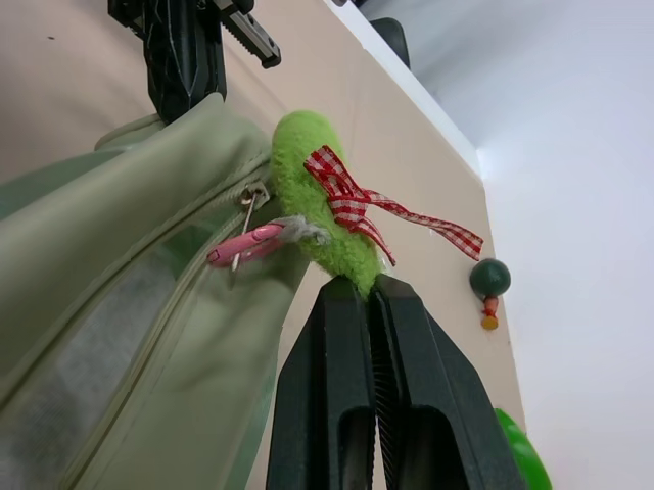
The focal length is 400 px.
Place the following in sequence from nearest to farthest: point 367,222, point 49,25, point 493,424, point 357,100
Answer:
point 493,424 → point 367,222 → point 49,25 → point 357,100

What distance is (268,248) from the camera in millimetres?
107

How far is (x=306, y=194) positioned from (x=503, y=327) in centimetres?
59.8

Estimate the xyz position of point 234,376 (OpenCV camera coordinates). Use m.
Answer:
(-0.023, 0.032, 0.101)

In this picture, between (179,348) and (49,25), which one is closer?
(179,348)

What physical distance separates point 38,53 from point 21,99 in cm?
4.0

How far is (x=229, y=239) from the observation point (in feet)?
0.35

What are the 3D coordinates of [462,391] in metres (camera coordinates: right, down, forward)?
(0.022, 0.023, 0.064)

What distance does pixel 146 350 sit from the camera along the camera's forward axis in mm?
104

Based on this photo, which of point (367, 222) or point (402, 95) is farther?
point (402, 95)

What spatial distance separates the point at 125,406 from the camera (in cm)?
10.1

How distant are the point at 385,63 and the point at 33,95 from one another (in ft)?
1.99

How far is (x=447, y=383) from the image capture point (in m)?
0.06

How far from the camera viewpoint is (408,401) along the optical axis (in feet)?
0.20

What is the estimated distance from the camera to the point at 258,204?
0.380 ft

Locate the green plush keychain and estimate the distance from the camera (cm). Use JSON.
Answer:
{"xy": [312, 199], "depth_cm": 10.1}

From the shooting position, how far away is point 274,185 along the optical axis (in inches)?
4.24

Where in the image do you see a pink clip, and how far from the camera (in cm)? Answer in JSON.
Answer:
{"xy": [246, 246], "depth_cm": 10.4}

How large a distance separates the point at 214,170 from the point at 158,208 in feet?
0.06
